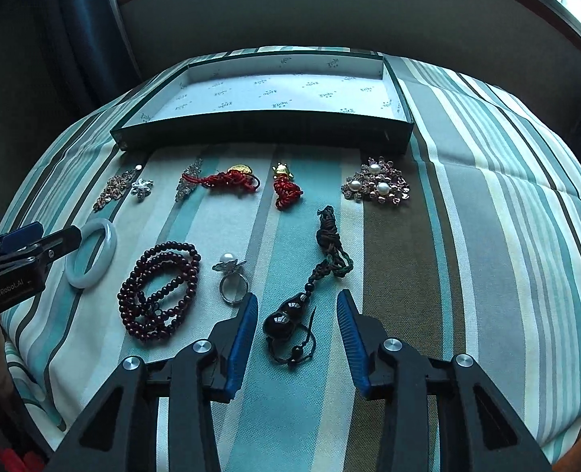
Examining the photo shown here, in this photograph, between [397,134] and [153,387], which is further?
[397,134]

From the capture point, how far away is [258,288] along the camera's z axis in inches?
5.69

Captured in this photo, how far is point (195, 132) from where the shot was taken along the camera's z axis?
21.7 cm

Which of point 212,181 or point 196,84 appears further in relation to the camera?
point 196,84

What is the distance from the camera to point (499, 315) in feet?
0.37

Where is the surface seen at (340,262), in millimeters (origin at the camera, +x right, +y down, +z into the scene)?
(29, 15, 141)

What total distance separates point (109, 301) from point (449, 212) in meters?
0.27

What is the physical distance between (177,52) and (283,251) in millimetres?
994

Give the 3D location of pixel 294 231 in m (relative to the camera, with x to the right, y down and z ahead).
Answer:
(0.002, -0.003, 0.164)

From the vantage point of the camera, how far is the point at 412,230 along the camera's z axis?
15.5cm

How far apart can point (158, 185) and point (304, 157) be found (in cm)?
13.7

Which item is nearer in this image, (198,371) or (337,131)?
(198,371)

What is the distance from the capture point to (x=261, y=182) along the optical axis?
0.19 meters

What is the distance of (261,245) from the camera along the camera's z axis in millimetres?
161

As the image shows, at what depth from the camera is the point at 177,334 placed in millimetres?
131

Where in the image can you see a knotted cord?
[290, 318]

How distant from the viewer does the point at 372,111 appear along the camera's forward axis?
9.38 inches

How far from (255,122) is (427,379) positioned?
0.21 m
